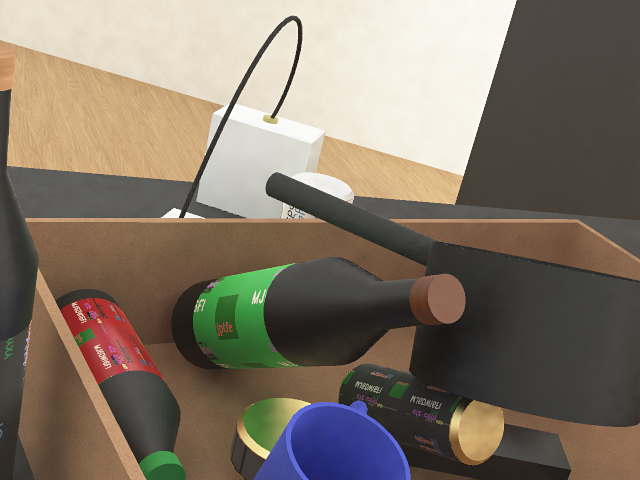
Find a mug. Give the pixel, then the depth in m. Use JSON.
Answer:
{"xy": [335, 447], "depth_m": 0.596}

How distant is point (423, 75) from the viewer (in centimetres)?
365.7

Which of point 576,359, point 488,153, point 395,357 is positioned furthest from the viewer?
point 488,153

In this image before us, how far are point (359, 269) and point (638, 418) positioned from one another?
0.700 feet

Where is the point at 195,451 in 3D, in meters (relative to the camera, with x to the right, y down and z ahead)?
(-0.092, 0.156, 0.715)

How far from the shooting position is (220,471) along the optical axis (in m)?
0.701

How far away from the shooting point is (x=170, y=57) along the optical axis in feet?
12.706

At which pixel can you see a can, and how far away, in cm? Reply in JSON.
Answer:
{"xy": [425, 413], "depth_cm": 68.1}

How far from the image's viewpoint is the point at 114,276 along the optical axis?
78.9 centimetres

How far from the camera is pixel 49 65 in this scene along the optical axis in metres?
3.853

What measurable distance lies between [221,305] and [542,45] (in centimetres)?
178.1

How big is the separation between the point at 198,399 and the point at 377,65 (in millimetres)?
3031

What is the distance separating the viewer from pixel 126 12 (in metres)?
3.853

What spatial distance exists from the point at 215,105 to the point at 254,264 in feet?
10.125

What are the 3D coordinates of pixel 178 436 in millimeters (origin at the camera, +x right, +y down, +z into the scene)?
(-106, 148, 727)

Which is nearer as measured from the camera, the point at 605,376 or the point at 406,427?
the point at 605,376

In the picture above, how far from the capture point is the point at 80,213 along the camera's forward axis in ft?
3.462

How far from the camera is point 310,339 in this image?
2.133 feet

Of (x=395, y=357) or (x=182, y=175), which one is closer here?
(x=395, y=357)
